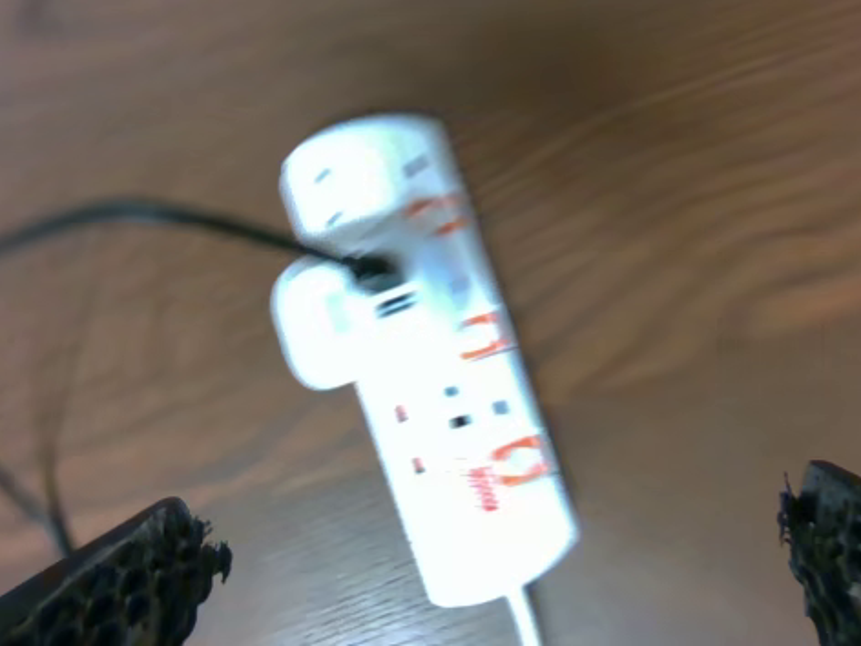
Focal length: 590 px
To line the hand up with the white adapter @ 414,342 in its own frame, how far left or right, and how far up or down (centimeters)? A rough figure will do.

Go 2 centimeters left and 3 centimeters down.

